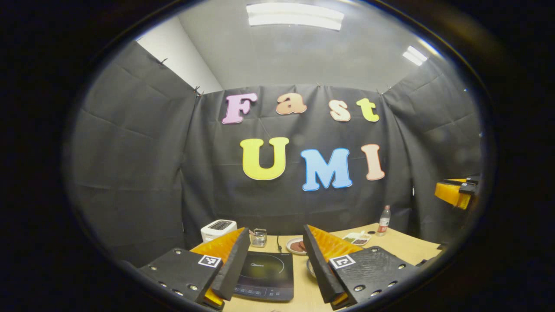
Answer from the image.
The 3D distance between the surface at <192, 190> and the surface at <294, 122> comes to 102.7cm.
From the lens, the surface at <280, 85> is about 120.5cm away.
Of the surface at <192, 190> and the surface at <214, 245>, the more remote from the camera is the surface at <192, 190>.
Of the surface at <294, 122> and the surface at <329, 60>, the camera is farther from the surface at <329, 60>.
The surface at <268, 242> appears at a camera distance of 74.6cm.
A string stretched from the surface at <214, 245> to the surface at <329, 60> would measure 279.1cm.
The camera sees the surface at <171, 160> at a depth of 84.9cm.
Between the surface at <171, 160> and the surface at <268, 242>, the distance is 97.5cm.
